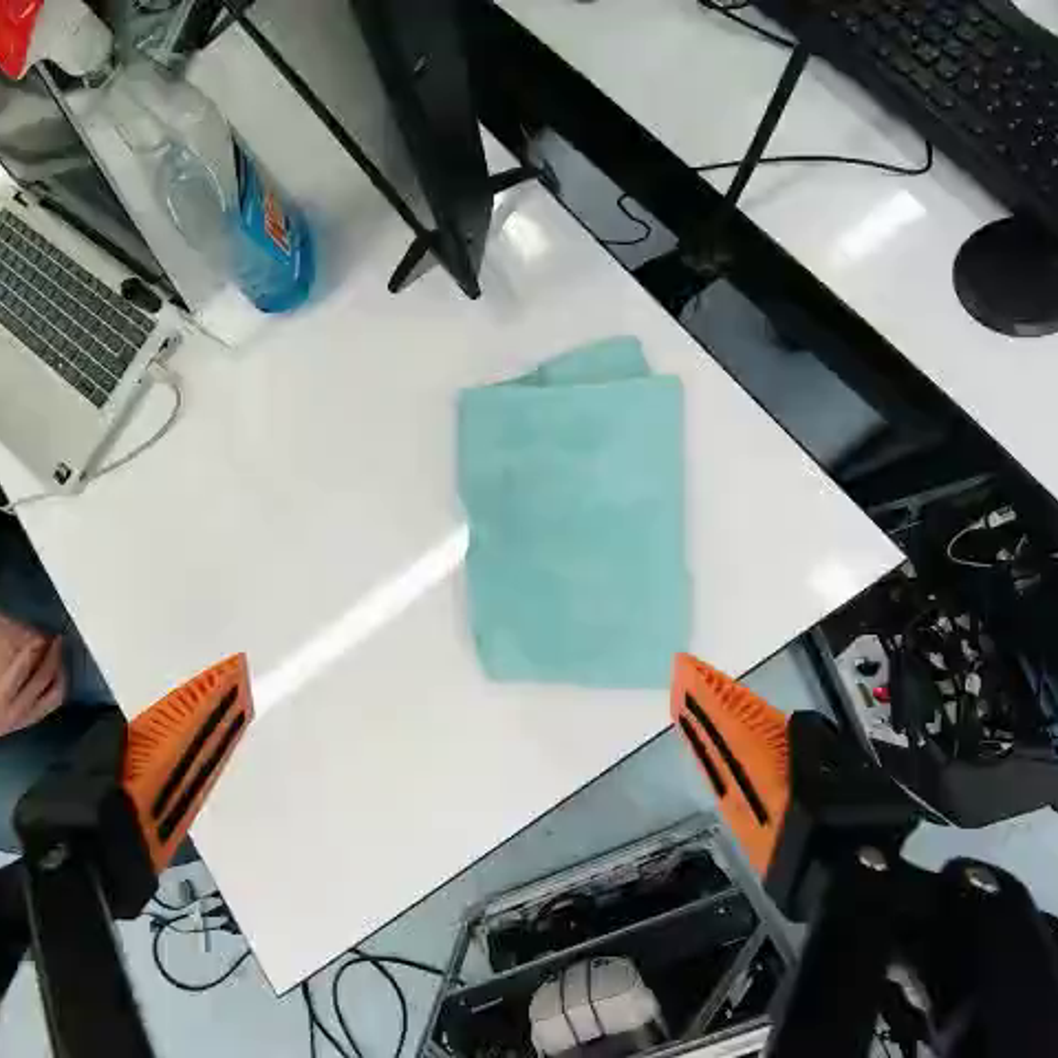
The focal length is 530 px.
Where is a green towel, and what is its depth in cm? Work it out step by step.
Location: (576, 532)
Endpoints: (566, 353), (579, 686)
Span in the image = √((579 − 566)² + (686 − 353)²) = 333 px
Real span ≈ 26.1 cm
Distance from the camera = focal length × real span ÷ span in the image = 530 × 26.1 ÷ 333 = 41.5 cm
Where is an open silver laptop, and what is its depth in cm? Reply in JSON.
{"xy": [60, 320], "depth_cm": 54.9}
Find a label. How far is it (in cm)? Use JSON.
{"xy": [261, 203], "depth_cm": 41.7}
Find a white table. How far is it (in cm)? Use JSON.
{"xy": [311, 472], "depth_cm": 48.2}
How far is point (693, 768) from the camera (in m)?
1.10
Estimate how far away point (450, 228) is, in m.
0.34
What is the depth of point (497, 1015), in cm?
81.1
